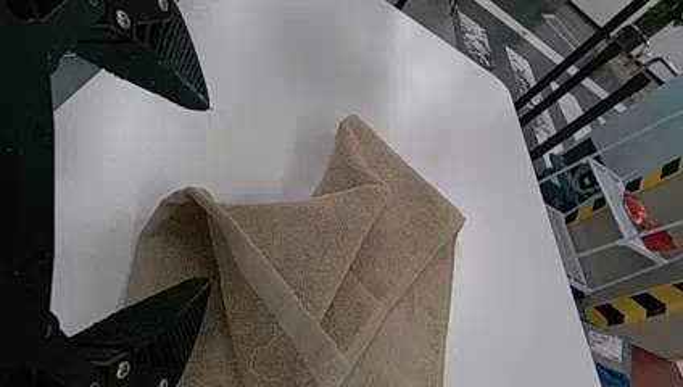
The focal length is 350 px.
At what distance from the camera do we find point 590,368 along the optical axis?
40.6 centimetres

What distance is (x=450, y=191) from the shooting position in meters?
0.455

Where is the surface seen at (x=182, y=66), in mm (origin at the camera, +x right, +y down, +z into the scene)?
(-71, -54, 151)

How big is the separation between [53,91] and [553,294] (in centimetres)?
56.3

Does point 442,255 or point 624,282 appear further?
point 624,282

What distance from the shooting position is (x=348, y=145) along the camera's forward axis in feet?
1.088

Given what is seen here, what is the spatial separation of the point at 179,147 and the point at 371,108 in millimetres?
255

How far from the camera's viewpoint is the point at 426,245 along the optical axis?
13.67 inches

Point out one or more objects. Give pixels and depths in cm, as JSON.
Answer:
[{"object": "white label", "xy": [606, 345], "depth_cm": 168.4}]

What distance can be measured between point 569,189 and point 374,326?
2.632 metres

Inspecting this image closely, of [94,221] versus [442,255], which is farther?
[442,255]

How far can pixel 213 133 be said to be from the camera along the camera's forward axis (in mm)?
316

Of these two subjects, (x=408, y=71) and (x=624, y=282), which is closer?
(x=408, y=71)

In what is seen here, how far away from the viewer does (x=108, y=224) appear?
233 millimetres

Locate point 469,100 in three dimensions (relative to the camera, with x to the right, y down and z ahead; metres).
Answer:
(0.227, -0.168, 0.644)

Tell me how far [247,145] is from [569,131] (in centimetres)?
219.7

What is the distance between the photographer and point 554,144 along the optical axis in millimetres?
2079

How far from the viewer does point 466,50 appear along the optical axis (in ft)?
10.949
